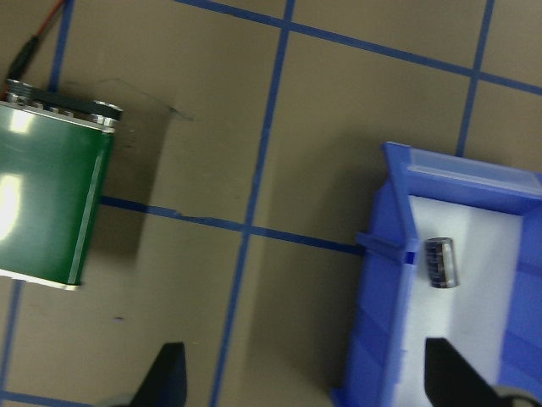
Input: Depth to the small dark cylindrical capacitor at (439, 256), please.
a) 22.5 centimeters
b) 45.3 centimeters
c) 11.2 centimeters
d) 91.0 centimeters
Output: b
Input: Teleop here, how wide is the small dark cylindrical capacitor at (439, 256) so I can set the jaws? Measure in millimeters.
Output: 31 millimeters.
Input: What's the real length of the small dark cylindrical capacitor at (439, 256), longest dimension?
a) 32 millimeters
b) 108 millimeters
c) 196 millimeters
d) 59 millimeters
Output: d
